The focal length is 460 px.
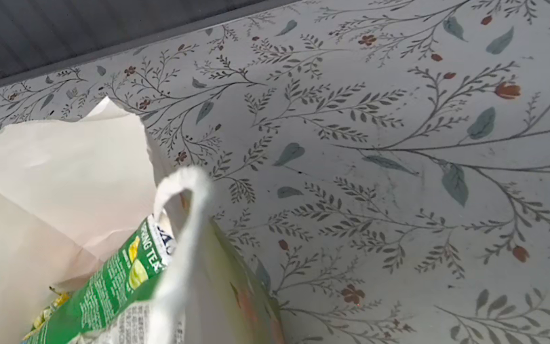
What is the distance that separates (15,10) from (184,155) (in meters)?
0.389

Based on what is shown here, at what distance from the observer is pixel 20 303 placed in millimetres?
272

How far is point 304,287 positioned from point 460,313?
0.099 meters

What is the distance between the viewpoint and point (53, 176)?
233 mm

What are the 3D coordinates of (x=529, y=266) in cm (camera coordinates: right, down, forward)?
(15.4, 5.5, 38.2)

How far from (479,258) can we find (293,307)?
13.0 centimetres

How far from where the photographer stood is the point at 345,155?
1.500 ft

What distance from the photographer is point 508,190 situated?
410 millimetres

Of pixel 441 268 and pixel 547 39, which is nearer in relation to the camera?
pixel 441 268

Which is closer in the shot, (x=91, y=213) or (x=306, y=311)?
(x=91, y=213)

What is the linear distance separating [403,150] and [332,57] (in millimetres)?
127

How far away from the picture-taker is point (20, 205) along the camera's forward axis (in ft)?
0.829

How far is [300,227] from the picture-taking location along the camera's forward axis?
1.418ft

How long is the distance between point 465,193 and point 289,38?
0.241 m

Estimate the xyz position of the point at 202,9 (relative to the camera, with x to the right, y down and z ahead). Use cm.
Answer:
(-10.1, -21.6, 63.7)

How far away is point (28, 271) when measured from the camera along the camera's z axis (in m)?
0.273

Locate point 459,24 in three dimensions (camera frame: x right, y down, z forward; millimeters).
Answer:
(160, -132, 497)

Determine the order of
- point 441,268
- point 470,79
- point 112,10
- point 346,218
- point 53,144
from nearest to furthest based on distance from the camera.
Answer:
point 53,144, point 441,268, point 346,218, point 470,79, point 112,10

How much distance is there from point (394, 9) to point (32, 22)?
1.685 ft

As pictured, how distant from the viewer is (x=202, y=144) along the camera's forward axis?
19.96 inches

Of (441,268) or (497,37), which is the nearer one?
(441,268)

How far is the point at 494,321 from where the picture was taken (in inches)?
14.54

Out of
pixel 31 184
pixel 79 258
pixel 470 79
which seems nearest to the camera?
pixel 31 184
